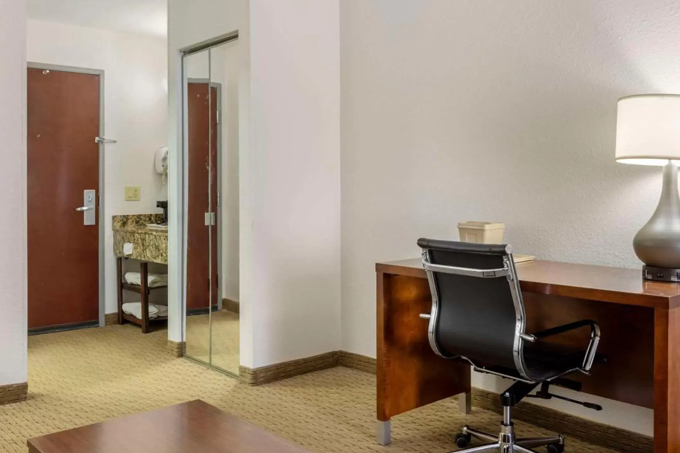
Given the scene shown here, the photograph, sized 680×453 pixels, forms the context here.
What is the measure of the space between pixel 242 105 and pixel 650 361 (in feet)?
7.81

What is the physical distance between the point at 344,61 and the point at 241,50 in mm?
621

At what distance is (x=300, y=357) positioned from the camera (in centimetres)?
391

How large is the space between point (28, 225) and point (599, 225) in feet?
12.7

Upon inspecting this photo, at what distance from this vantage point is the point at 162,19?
4.83 metres

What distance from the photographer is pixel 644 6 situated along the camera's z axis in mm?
2598

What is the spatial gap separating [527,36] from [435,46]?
553 mm

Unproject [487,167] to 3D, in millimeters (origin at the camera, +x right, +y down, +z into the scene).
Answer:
(696, -278, 3197)

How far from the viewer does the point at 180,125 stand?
4231 mm

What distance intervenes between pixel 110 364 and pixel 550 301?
2.66 m

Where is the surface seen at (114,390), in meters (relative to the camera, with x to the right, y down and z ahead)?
(-1.18, 0.86, 3.63)

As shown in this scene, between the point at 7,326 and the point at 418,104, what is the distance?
2.32 m

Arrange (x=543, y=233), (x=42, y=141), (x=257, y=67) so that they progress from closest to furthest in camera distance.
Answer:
(x=543, y=233) < (x=257, y=67) < (x=42, y=141)

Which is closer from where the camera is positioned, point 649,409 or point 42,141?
point 649,409

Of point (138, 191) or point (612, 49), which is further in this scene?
point (138, 191)

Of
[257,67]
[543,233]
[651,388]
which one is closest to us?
[651,388]

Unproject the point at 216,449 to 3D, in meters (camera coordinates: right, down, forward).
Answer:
(-0.32, 0.58, 1.79)

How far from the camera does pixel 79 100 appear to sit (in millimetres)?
5061

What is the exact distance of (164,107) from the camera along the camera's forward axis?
547cm

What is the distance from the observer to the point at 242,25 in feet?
12.1

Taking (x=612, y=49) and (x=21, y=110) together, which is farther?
(x=21, y=110)

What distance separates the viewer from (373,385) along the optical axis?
12.0ft

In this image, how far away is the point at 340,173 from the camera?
4.05m
